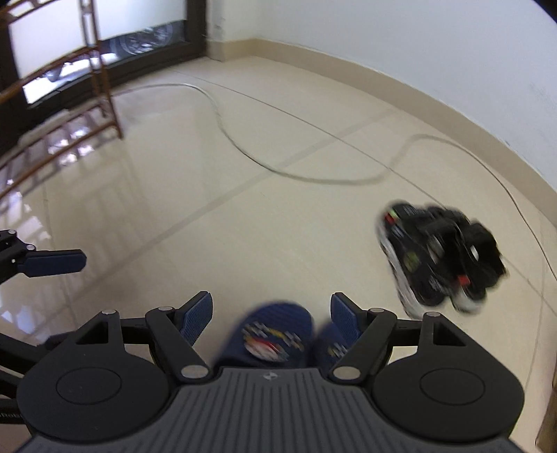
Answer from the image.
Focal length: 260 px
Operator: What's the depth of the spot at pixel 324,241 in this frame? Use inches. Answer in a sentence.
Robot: The spot at pixel 324,241 has a depth from the camera of 14.4 inches.
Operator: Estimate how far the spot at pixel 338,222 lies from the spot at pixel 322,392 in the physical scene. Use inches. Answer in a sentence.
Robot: The distance of the spot at pixel 322,392 from the spot at pixel 338,222 is about 14.1 inches.
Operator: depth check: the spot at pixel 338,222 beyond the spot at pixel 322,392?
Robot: yes
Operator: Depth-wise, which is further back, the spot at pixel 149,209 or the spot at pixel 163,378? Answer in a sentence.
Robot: For the spot at pixel 149,209 versus the spot at pixel 163,378, the deeper object is the spot at pixel 149,209.
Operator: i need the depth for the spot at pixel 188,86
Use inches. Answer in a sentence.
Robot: Measured from the camera, the spot at pixel 188,86 is 29.8 inches away.
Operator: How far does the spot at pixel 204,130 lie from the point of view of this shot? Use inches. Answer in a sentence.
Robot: From the look of it, the spot at pixel 204,130 is 21.7 inches from the camera.
